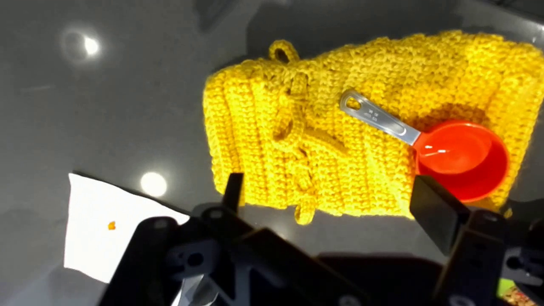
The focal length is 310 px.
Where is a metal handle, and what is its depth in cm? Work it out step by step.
Pixel: (369, 114)
Opposite edges: (341, 96), (414, 142)
Size in pixels = √((414 - 341)² + (142 - 96)²) = 86 px
True size ≈ 7.1 cm
Depth = focal length × true size / size in pixels = 310 × 7.1 / 86 = 25.6 cm
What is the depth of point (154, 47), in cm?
30.8
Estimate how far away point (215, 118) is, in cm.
28.7
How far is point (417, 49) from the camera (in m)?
0.241
